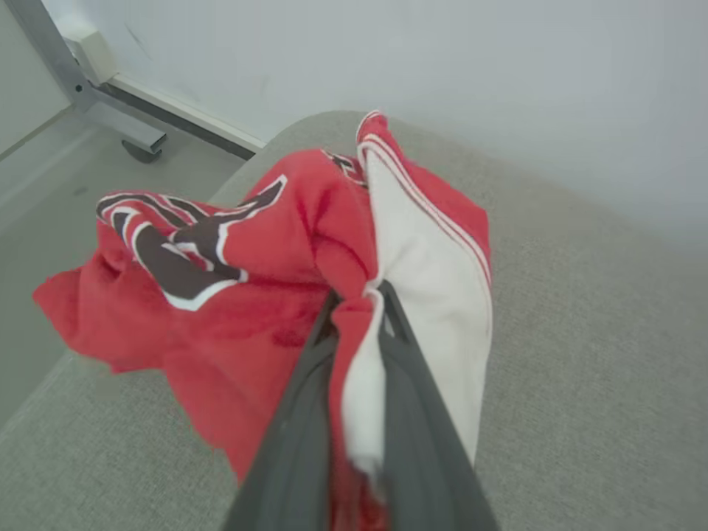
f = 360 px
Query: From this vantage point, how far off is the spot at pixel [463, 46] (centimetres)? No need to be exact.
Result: 37 centimetres.
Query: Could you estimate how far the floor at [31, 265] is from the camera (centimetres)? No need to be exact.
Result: 57 centimetres.
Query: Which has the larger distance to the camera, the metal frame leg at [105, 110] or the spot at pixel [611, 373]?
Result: The metal frame leg at [105, 110].
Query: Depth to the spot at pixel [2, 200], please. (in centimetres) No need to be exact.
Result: 63 centimetres.
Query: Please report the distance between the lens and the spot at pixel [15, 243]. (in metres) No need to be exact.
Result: 0.59 metres.
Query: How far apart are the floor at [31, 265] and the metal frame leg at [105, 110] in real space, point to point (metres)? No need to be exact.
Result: 0.32 metres.
